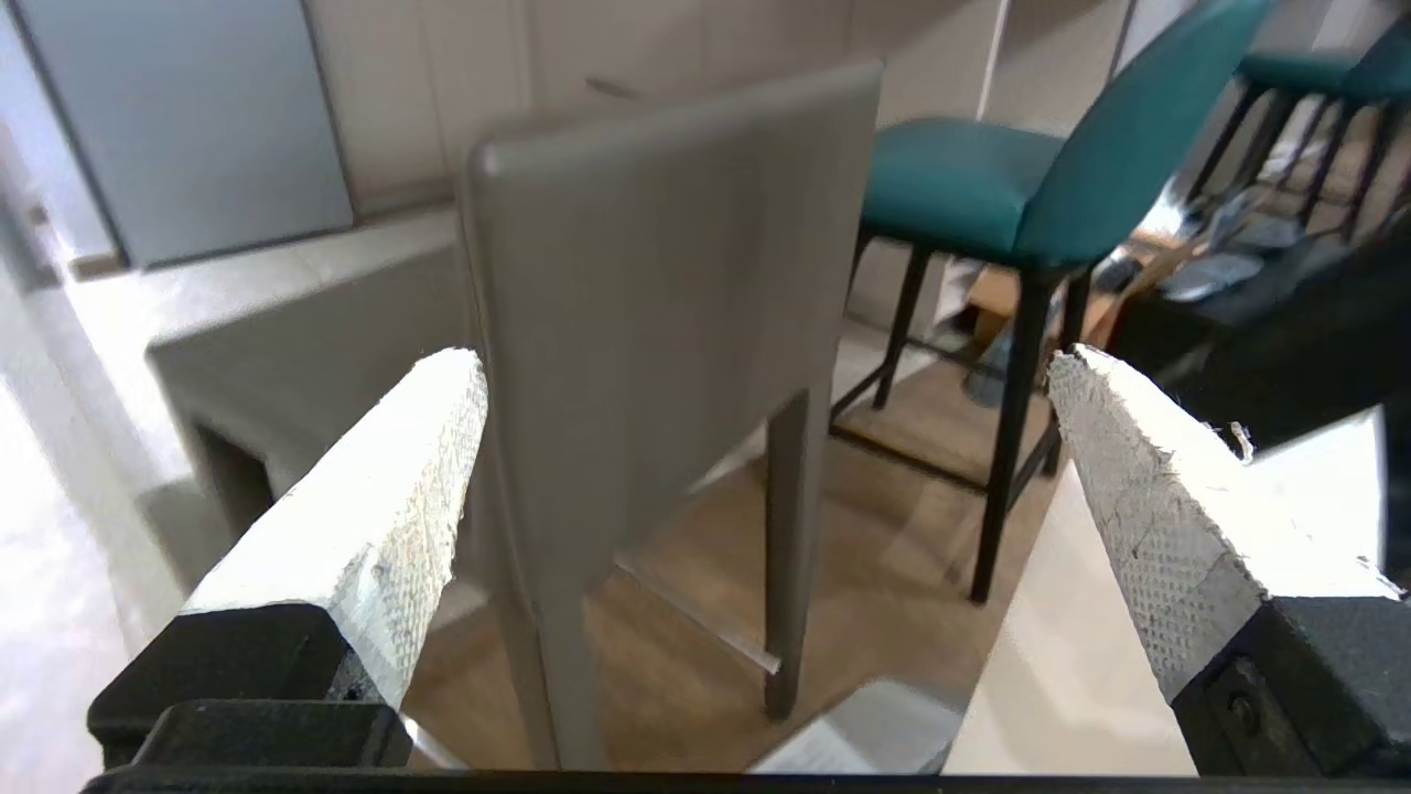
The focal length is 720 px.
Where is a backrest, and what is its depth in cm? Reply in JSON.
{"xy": [1139, 128], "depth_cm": 73.0}
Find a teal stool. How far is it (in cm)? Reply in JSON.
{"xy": [1006, 196], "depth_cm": 83.2}
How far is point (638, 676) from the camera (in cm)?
96.6
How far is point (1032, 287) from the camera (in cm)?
89.2
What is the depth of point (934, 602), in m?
1.093
